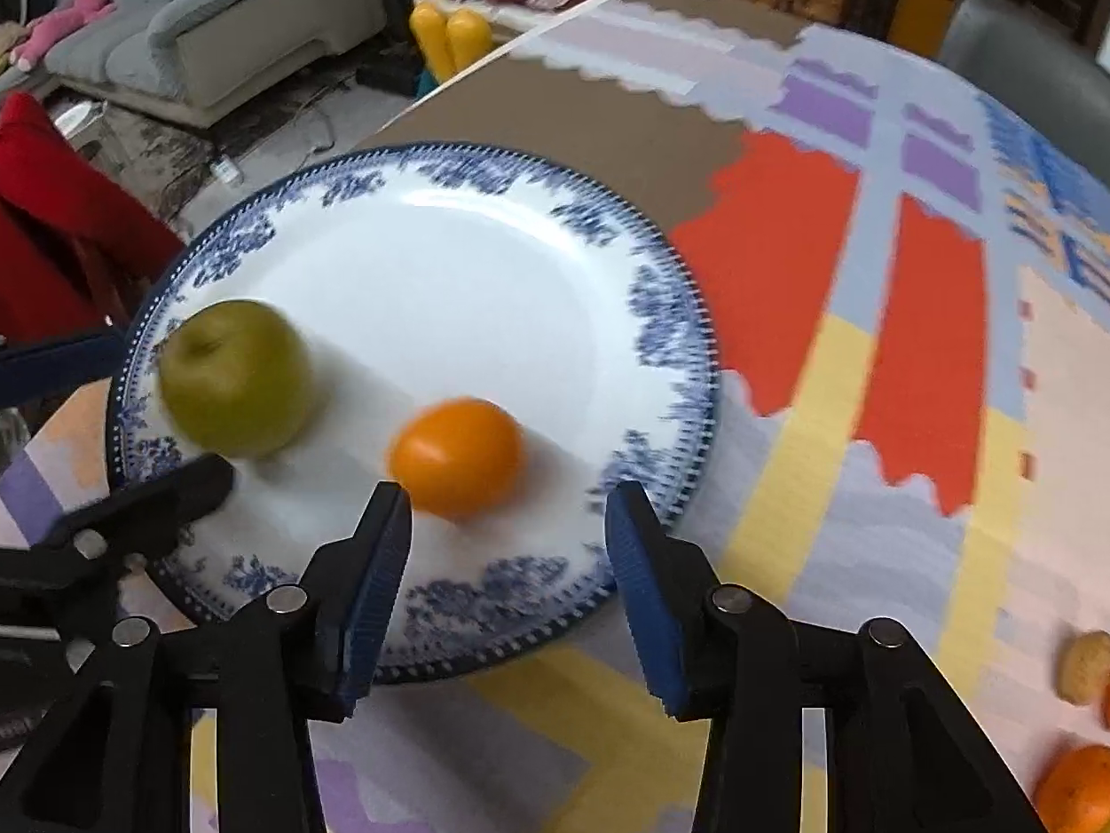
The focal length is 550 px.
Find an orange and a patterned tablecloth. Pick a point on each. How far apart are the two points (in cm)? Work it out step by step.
Orange: at (457, 454), depth ~ 13.7 cm
Patterned tablecloth: at (925, 376), depth ~ 17.0 cm
Offset in the image plane ~ 17.8 cm
Depth offset = 17.0 - 13.7 = 3.3 cm
Straight-line distance = sqrt(offset in the image plane**2 + depth offset**2) = sqrt(17.8**2 + 3.3**2) = 18.1 cm
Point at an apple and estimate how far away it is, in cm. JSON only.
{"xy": [232, 376], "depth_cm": 13.4}
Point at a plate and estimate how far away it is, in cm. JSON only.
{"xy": [463, 268], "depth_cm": 20.7}
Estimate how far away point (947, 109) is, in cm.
30.3
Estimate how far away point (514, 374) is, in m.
0.179
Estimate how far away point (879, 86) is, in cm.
31.3
